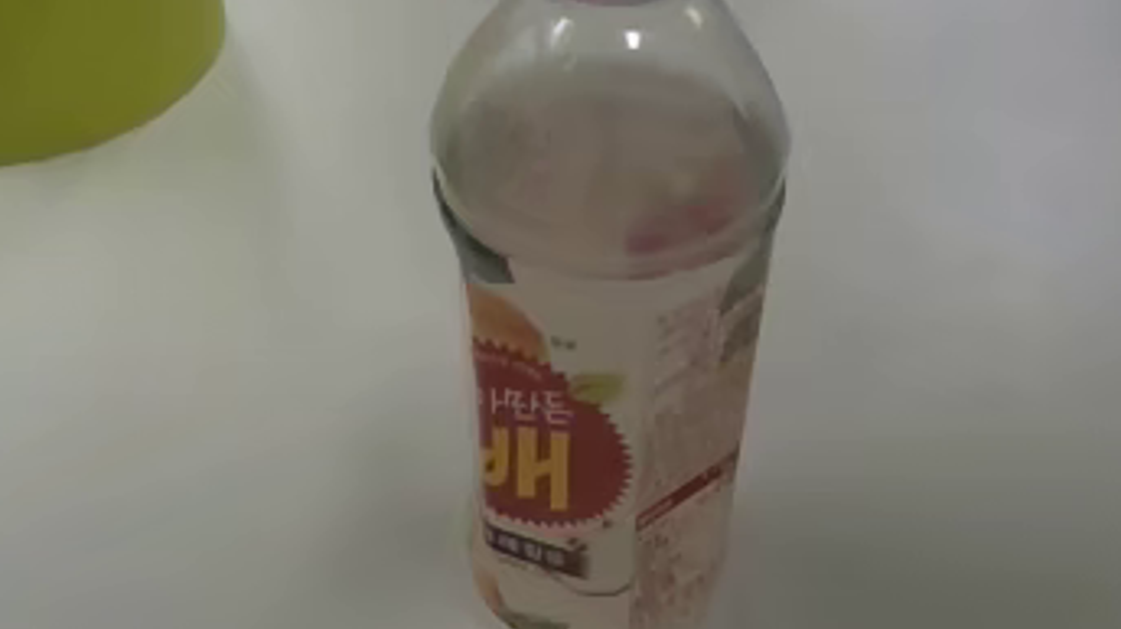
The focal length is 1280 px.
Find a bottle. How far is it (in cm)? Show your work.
Location: (611, 177)
Edge pixels: (449, 230), (780, 199)
Span in pixels = √((780 − 449)² + (230 − 199)²) = 332 px
Physical span ≈ 6.1 cm
Depth = focal length × physical span ÷ span in pixels = 1280 × 6.1 ÷ 332 = 23.5 cm
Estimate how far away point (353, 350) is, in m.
0.406
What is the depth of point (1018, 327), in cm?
41.9
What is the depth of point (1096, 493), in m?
0.374
